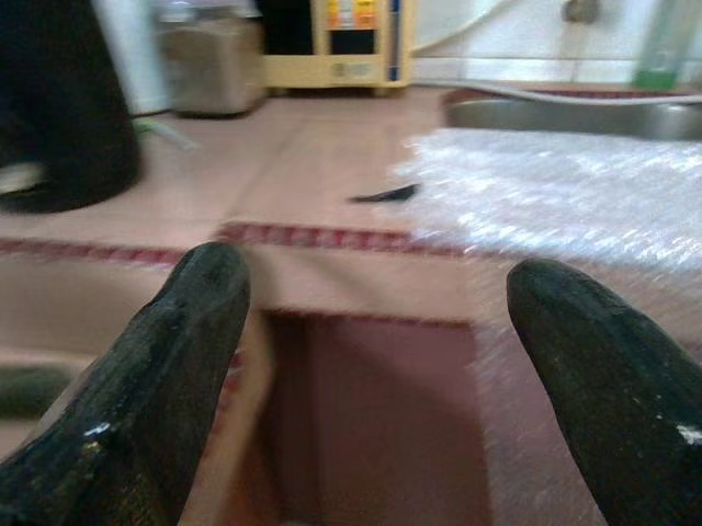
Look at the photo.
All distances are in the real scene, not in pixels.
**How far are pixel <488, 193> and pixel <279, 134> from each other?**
A straight line from pixel <488, 193> to pixel <279, 134> would be 0.299 metres long.

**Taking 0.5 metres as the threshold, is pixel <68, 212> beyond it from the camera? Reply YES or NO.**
NO

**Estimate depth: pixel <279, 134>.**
From the lens, pixel <279, 134> is about 0.548 metres away.

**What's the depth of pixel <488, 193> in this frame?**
The range from the camera to pixel <488, 193> is 0.354 metres.

